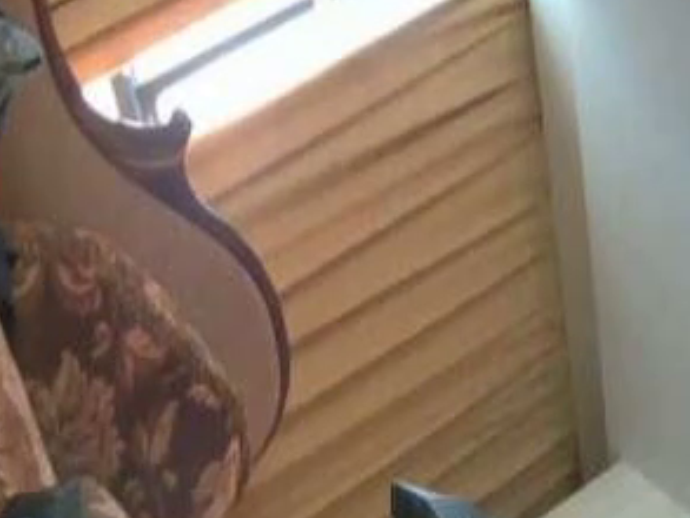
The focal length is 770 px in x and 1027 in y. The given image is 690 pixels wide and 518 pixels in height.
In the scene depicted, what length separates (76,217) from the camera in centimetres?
175.9

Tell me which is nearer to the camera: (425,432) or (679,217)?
(679,217)

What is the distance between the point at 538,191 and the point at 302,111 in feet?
3.541

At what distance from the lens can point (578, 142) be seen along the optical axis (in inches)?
119.49

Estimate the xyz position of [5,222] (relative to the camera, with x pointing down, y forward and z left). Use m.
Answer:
(-0.057, 1.488, 0.697)

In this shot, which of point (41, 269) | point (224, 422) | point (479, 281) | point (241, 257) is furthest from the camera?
point (479, 281)

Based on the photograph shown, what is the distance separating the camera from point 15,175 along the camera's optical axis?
5.371 ft

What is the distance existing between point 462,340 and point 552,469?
739 millimetres

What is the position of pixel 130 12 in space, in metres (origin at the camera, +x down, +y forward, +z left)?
(-0.562, 2.253, 0.650)

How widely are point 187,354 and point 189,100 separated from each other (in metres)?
0.977

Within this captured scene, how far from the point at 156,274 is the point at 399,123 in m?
1.244

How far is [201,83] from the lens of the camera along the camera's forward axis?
257.8 cm

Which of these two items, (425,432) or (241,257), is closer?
(241,257)

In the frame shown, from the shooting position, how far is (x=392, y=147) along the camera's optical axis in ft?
9.559

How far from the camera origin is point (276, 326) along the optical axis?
89.65 inches

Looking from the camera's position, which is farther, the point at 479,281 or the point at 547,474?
the point at 547,474

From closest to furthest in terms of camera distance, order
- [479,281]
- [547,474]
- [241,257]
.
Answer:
1. [241,257]
2. [479,281]
3. [547,474]

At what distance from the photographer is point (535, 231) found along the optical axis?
330.6 centimetres

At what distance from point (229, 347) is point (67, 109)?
0.679 meters

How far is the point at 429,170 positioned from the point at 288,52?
2.147 ft

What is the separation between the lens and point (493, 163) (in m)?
3.137

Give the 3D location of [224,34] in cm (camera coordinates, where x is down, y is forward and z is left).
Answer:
(-57.7, 259.4, 41.5)

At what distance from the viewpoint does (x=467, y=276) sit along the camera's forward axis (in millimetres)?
3195
